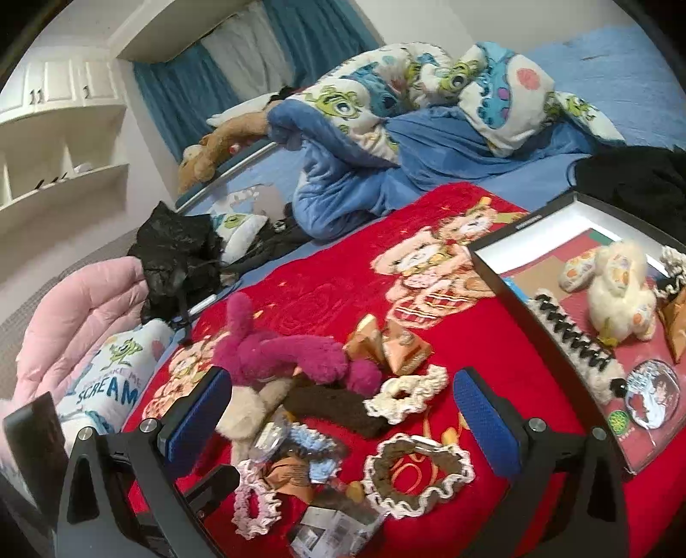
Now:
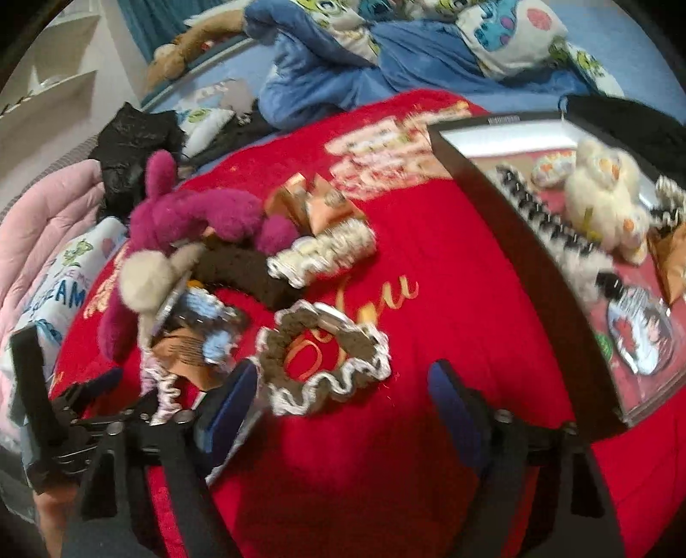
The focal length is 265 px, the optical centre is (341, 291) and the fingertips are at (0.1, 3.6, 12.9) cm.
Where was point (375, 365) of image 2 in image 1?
[464, 474]
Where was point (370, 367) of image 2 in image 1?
[461, 476]
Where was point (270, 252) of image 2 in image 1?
[361, 392]
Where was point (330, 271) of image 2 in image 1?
[420, 410]
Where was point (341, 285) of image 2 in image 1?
[426, 415]
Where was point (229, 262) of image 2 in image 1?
[326, 402]
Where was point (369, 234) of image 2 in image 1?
[445, 375]
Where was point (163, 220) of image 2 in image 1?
[251, 360]
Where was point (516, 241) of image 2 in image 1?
[554, 359]
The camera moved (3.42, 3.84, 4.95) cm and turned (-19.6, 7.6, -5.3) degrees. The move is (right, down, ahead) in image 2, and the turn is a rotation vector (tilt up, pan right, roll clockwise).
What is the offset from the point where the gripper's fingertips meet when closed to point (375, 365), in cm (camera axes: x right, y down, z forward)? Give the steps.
In image 1: (464, 474)
Lens distortion: too large to triangulate
Depth by eye ≈ 11.5 cm
Right of the camera ≈ 1.5 cm
Down from the camera ≈ 3.4 cm
Offset = (right, down, depth) − fingertips = (1.5, 3.4, 11.5) − (0.1, 3.6, 12.9) = (1.4, -0.2, -1.4) cm
Between the fingers? yes
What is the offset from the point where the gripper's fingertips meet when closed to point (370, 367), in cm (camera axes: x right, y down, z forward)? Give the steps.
In image 1: (461, 476)
Lens distortion: too large to triangulate
Depth by eye ≈ 11.1 cm
Right of the camera = (x − centre x) × depth ÷ focal length = (370 − 341) × 11.1 ÷ 265 = 1.2 cm
Down from the camera = (y − centre y) × depth ÷ focal length = (367 − 291) × 11.1 ÷ 265 = 3.2 cm
Offset = (right, down, depth) − fingertips = (1.2, 3.2, 11.1) − (0.1, 3.6, 12.9) = (1.1, -0.4, -1.8) cm
Between the fingers? yes
